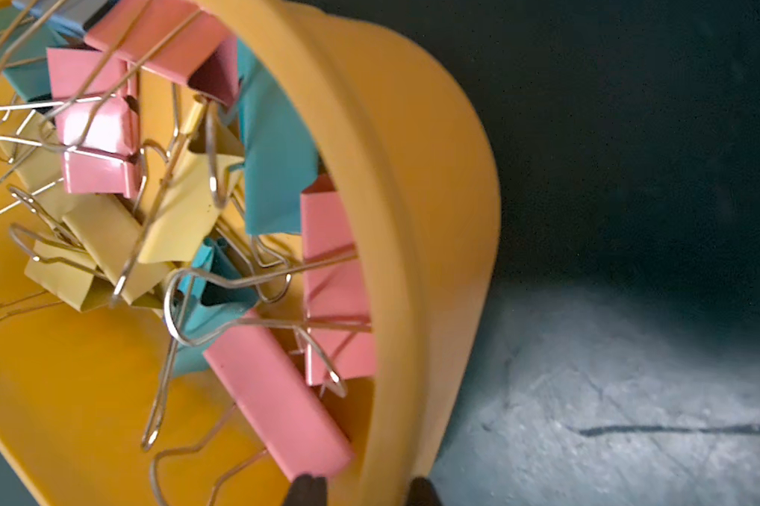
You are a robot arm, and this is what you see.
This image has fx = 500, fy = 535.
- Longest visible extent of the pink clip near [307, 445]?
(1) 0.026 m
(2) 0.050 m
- 2
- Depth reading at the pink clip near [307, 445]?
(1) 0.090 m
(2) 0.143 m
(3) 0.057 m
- 2
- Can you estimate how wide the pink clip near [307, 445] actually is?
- 0.020 m
